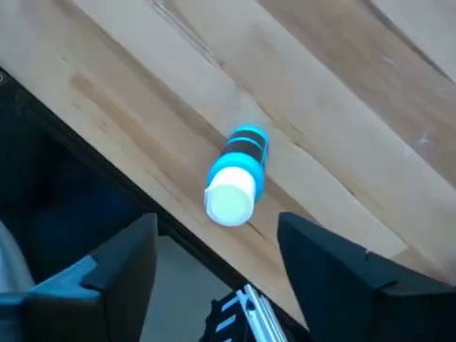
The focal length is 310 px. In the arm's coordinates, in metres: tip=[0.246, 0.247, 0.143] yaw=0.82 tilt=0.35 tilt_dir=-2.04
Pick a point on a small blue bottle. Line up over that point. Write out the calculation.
Small blue bottle: at (235, 178)
Where the gripper would land: (272, 116)
Error right in the picture ≈ -0.008 m
Error up in the picture ≈ -0.012 m
Picture right, in the arm's axes = (cos(yaw), sin(yaw)) = (cos(0.82), sin(0.82)) = (0.682, 0.731)
Picture up, in the arm's axes = (-sin(yaw), cos(yaw)) = (-0.731, 0.682)
Move = error right × picture right + error up × picture up = -0.008 × (0.682, 0.731) + (-0.012) × (-0.731, 0.682) = (0.003, -0.014) m
Target = tip + move = (0.246, 0.247) + (0.003, -0.014) = (0.249, 0.233) m
Length of the move = √(0.003² + (-0.014)²) = 0.014 m
Lined up already (within 0.02 m)? 0.014 < 0.02, so yes
